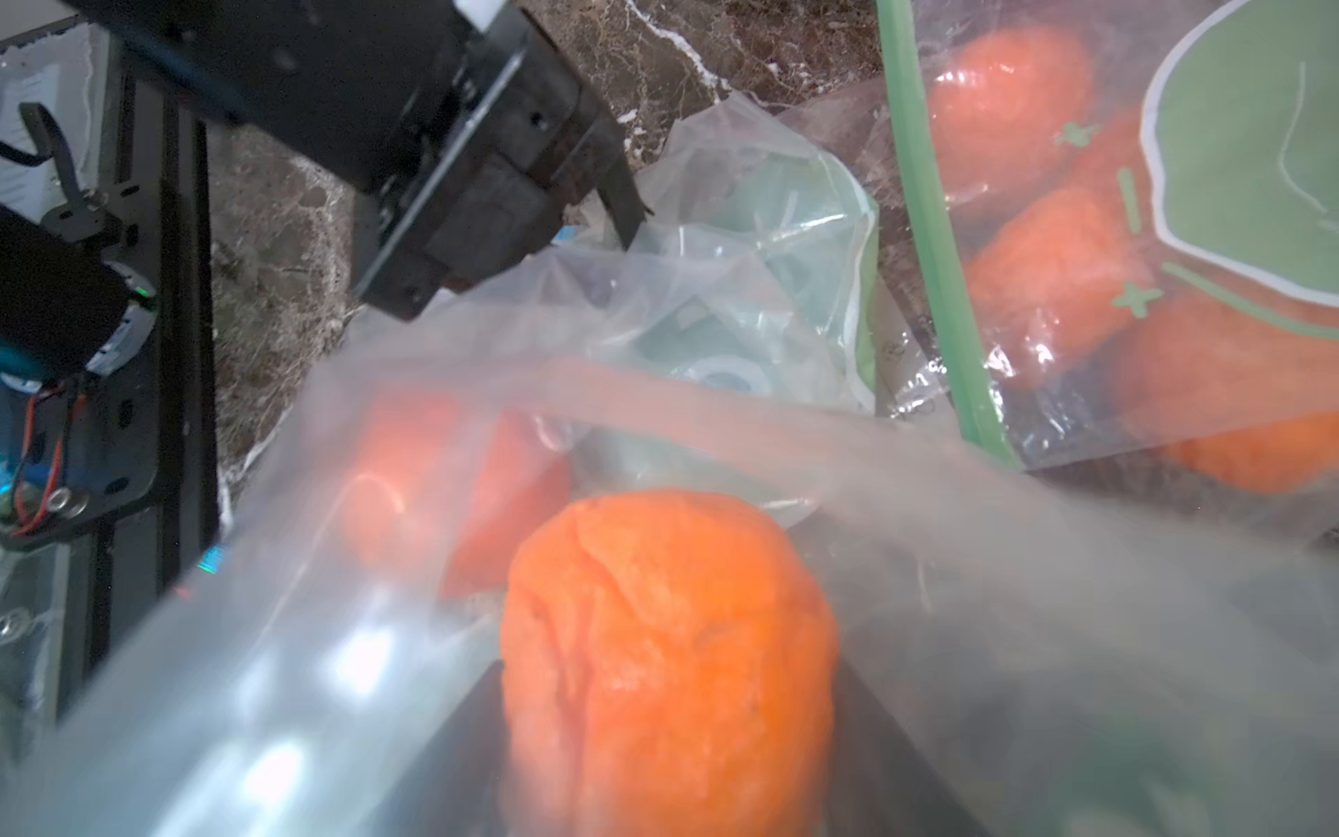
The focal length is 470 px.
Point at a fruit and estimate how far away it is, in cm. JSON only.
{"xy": [1048, 277], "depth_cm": 15.0}
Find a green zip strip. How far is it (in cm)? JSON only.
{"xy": [936, 245], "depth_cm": 16.3}
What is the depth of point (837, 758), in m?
0.076
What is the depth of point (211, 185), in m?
0.289
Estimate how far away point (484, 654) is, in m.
0.149
